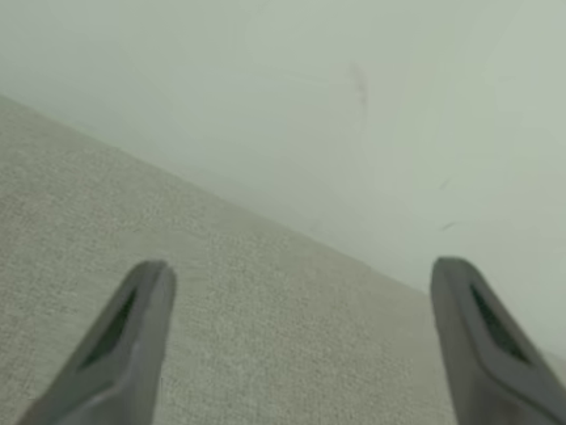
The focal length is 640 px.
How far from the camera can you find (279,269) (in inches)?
15.16

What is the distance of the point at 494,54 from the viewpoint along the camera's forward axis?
1.830ft

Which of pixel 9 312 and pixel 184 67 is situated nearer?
pixel 9 312

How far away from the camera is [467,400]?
84 millimetres

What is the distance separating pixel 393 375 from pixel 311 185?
11.55 inches

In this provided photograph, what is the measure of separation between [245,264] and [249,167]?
9.91 inches

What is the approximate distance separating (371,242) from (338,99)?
159 mm

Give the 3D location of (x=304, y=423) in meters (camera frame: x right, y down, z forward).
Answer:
(0.009, 0.091, 0.285)

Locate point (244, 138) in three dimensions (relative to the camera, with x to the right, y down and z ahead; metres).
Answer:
(-0.036, -0.067, 0.592)

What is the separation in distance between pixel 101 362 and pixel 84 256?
0.23 m

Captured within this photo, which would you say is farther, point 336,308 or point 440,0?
point 440,0

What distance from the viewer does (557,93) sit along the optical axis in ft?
1.90

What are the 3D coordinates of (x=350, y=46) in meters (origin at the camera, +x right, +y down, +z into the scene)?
(0.057, -0.141, 0.551)

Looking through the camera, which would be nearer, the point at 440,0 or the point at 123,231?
the point at 123,231

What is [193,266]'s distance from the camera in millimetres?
339

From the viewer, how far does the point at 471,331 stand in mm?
85

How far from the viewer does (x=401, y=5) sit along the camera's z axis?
21.00 inches

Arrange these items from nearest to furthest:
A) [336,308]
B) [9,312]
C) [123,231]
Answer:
[9,312], [123,231], [336,308]

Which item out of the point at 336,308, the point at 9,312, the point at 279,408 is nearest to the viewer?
the point at 9,312

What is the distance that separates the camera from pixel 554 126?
59.5cm

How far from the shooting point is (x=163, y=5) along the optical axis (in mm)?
528

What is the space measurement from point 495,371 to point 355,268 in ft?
1.22

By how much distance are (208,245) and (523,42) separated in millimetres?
351
